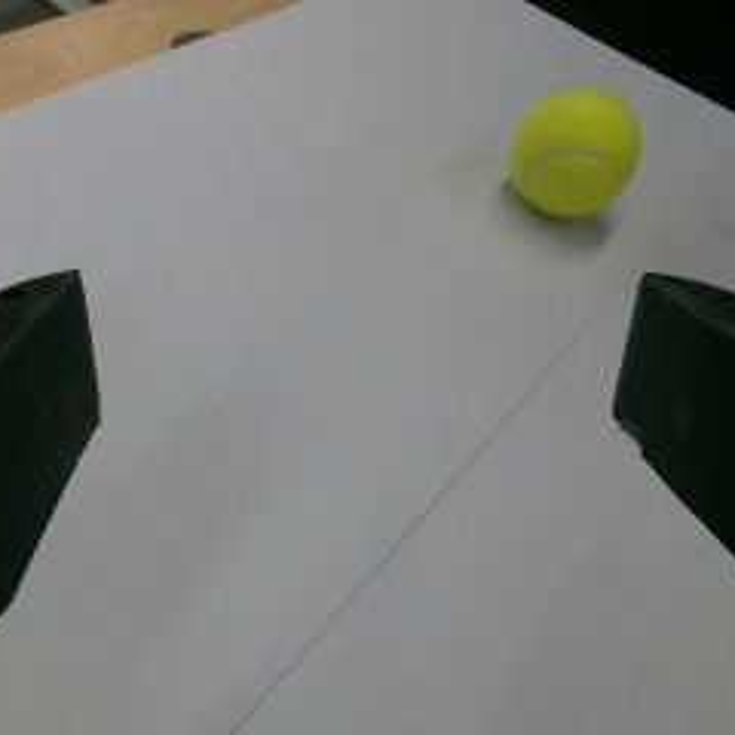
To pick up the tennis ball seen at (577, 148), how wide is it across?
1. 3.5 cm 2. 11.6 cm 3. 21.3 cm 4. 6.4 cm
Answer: 4
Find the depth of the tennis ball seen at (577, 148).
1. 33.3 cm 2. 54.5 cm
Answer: 1
